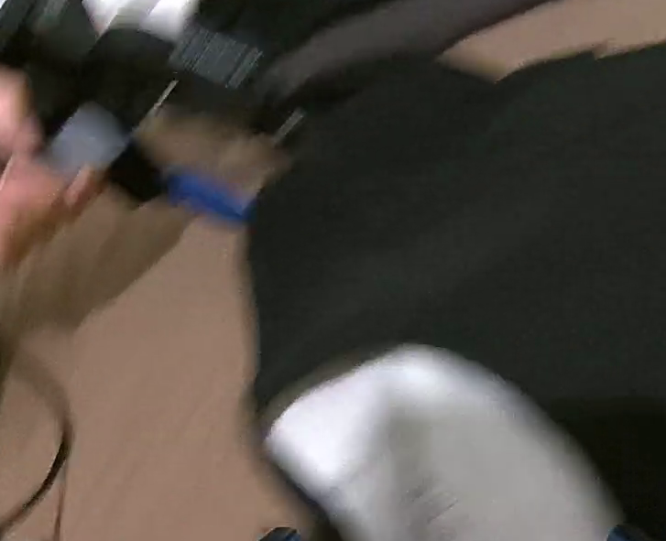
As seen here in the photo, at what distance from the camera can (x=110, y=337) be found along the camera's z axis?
0.352m

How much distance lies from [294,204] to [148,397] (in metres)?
0.120

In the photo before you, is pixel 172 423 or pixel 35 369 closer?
pixel 172 423

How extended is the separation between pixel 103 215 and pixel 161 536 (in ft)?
0.974

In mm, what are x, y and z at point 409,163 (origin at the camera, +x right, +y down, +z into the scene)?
(37, -54, 336)

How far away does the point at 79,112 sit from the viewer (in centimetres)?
30.9

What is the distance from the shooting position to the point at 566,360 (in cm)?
22.5

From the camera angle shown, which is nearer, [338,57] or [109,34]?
[109,34]

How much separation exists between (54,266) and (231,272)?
0.526ft

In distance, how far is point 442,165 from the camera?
331 mm

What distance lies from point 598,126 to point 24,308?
354 millimetres

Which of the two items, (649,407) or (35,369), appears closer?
(649,407)

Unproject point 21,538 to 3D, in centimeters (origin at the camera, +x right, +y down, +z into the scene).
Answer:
(-14.0, 10.9, 26.0)

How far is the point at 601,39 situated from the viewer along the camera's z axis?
44.4 cm

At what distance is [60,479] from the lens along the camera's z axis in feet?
0.924

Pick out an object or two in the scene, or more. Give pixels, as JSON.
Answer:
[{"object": "barcode sticker", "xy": [220, 59]}]

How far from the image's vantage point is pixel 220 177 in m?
0.460

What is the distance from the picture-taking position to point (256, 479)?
245 millimetres
